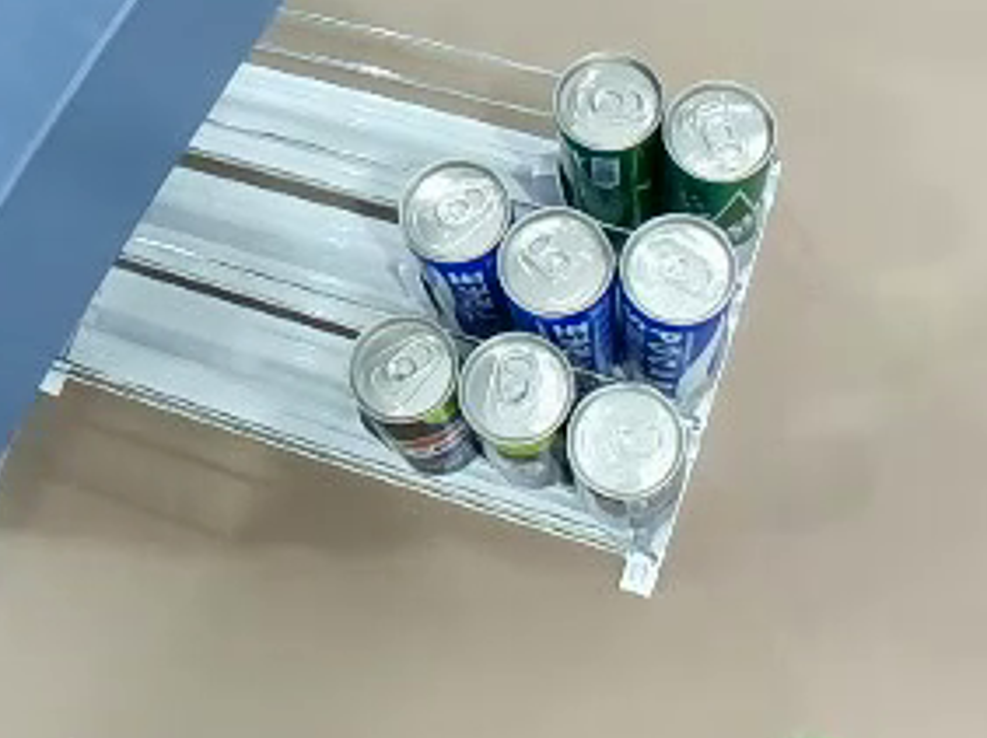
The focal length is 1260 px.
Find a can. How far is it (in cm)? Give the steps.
Location: (407, 358)
Edges: (359, 408), (455, 389)
Apparent size = sqrt((455 - 359)^2 + (408 - 389)^2) = 98 px
Physical size ≈ 4.4 cm
Depth = focal length * physical size / apparent size = 1260 * 4.4 / 98 = 56.6 cm
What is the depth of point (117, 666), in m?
0.678
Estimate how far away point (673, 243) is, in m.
0.543
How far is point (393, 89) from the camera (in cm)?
74.1
